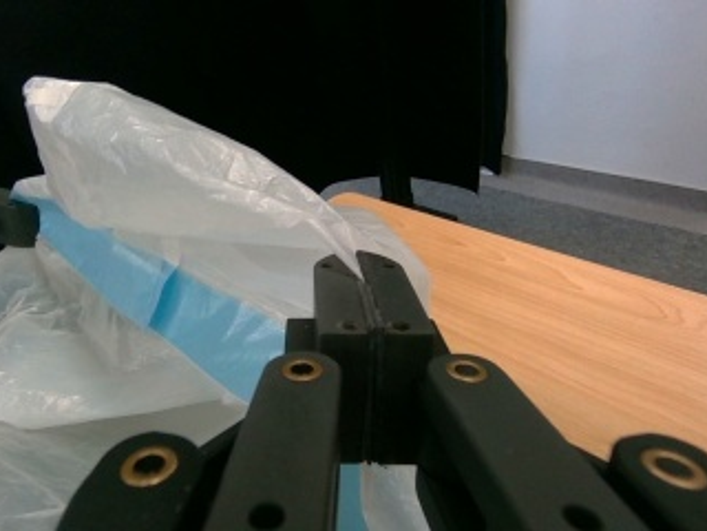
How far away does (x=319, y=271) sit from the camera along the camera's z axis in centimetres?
10.9

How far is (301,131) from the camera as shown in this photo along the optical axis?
1468mm

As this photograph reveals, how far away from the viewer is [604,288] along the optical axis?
48.0 cm

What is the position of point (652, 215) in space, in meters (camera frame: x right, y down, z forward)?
(0.975, -0.163, 1.655)

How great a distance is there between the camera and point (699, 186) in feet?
5.26

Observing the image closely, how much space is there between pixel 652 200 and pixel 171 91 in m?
1.56

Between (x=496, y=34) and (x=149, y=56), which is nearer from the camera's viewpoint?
(x=149, y=56)

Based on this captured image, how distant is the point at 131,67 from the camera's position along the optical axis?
105.8 centimetres

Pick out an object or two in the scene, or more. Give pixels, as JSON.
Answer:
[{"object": "white film", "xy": [175, 167]}]

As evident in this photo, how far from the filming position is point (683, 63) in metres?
1.46

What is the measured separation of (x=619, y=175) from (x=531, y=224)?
0.35 metres

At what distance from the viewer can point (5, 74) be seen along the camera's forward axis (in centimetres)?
90.0

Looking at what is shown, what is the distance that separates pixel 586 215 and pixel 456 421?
1.83 m

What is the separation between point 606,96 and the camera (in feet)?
5.34

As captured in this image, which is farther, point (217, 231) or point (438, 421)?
point (217, 231)

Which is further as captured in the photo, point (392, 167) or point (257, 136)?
point (392, 167)

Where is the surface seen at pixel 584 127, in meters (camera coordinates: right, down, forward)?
(0.792, -0.478, 1.727)

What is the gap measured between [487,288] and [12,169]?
100.8 cm
